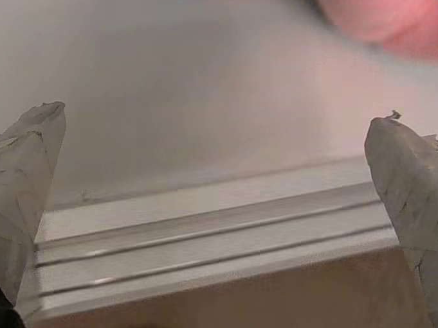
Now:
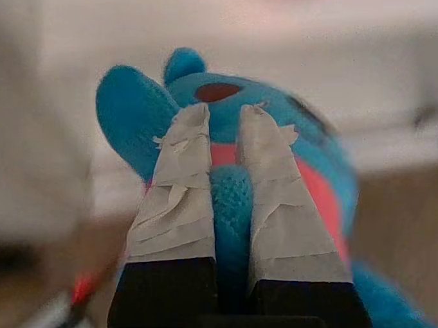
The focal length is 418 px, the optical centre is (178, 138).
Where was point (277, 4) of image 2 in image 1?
[361, 72]
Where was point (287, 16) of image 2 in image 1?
[384, 98]
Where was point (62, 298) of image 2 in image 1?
out of view
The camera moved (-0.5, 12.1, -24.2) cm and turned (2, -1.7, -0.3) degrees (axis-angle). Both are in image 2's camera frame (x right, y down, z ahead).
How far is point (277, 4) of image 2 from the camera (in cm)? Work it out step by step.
In image 1: (361, 72)
Lens distortion: small
Corrected for the turn = (361, 72) rotated by (-2, 1.7, 0.3) degrees = (375, 87)
Shift in x = 375 − 277 = 98 px
Pixels from centre = 375 − 178 = 197 px
Depth = (focal length × move right − pixels from centre × move ahead) / shift = (418 × (-0.5) − 197 × (-24.2)) / 98 = (-209 − (-4767.4)) / 98 = 4558.4 / 98 = 46.5 cm
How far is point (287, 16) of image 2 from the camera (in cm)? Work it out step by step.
In image 1: (384, 98)
Lens distortion: small
Corrected for the turn = (384, 98) rotated by (-2, 1.7, 0.3) degrees = (399, 113)
Shift in x = 399 − 287 = 112 px
Pixels from centre = 399 − 178 = 221 px
Depth = (focal length × move right − pixels from centre × move ahead) / shift = (418 × (-0.5) − 221 × (-24.2)) / 112 = (-209 − (-5348.2)) / 112 = 5139.2 / 112 = 45.9 cm
